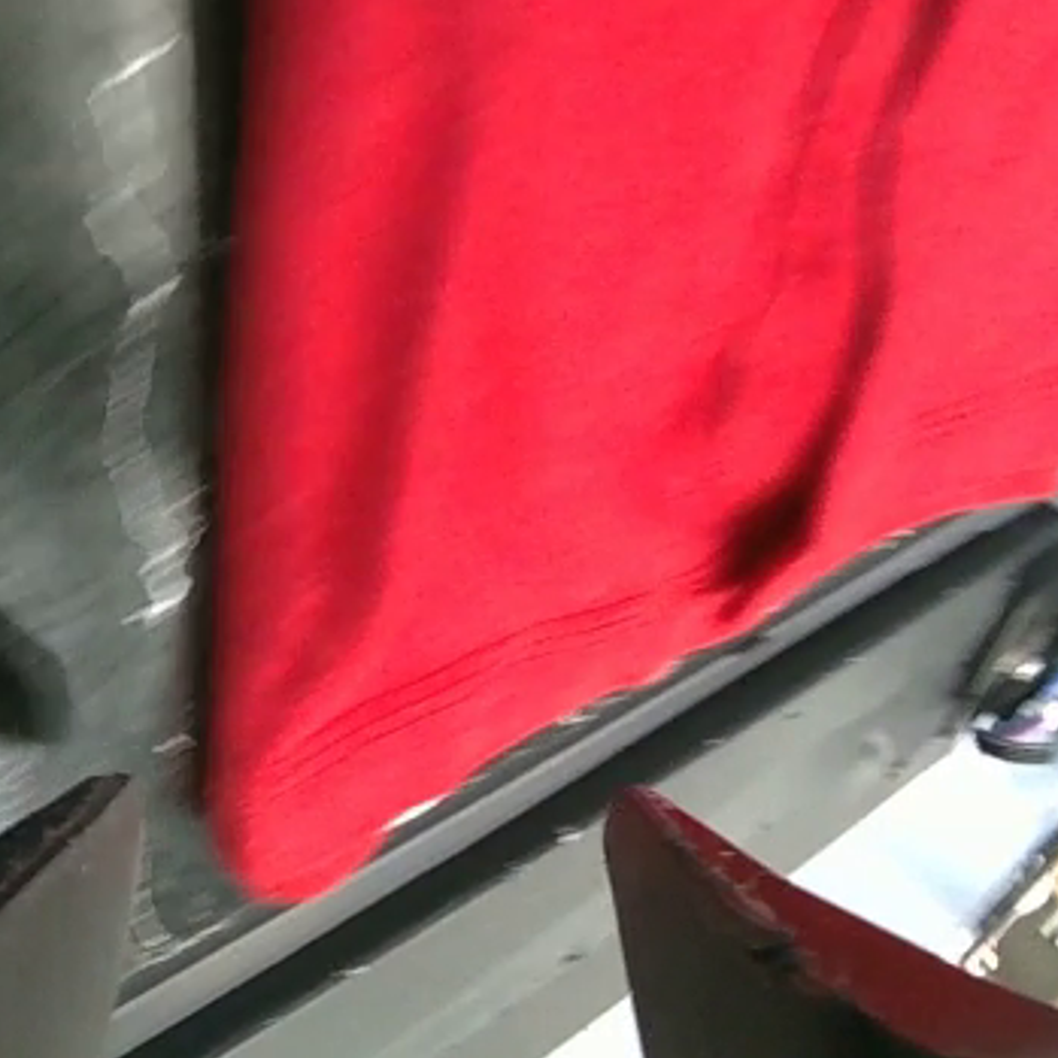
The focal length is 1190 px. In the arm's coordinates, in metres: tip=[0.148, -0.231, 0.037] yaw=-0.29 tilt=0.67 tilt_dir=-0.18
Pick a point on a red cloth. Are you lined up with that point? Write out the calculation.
Red cloth: at (689, 256)
Where the gripper would land if it went straight down: (286, 723)
Gap right in the picture ≈ 0.070 m
Gap up in the picture ≈ 0.045 m
Picture right, in the arm's axes = (cos(yaw), sin(yaw)) = (cos(-0.29), sin(-0.29)) = (0.958, -0.286)
Picture up, in the arm's axes = (-sin(yaw), cos(yaw)) = (0.286, 0.958)
Move = gap right × picture right + gap up × picture up = 0.070 × (0.958, -0.286) + 0.045 × (0.286, 0.958) = (0.080, 0.023) m
Goal = tip + move = (0.148, -0.231) + (0.080, 0.023) = (0.228, -0.208) m
Distance to move = √(0.080² + 0.023²) = 0.083 m
Lined up (within 0.02 m)? 0.083 ≥ 0.02, so no
